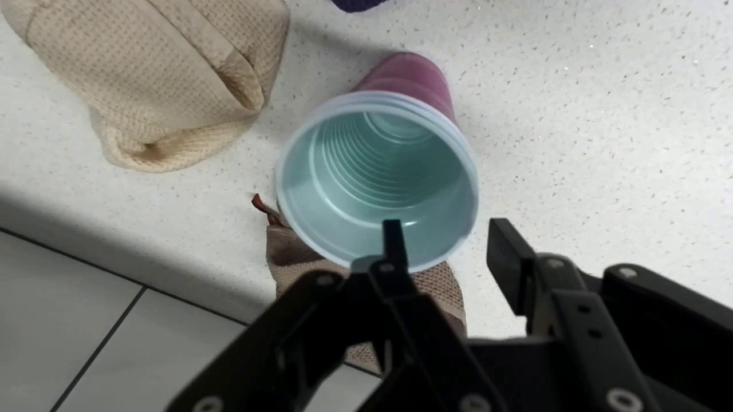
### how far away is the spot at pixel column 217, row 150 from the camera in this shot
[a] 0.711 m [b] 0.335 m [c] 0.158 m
[b]

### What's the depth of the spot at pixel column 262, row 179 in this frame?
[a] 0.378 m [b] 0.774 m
[a]

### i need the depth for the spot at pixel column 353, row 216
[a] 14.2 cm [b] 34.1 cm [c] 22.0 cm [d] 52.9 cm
[c]

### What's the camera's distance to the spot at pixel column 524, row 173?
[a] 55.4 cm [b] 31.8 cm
[b]

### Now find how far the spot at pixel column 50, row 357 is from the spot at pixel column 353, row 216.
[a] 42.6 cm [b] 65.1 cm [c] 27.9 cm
[a]

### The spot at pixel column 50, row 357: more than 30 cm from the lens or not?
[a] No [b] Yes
[b]

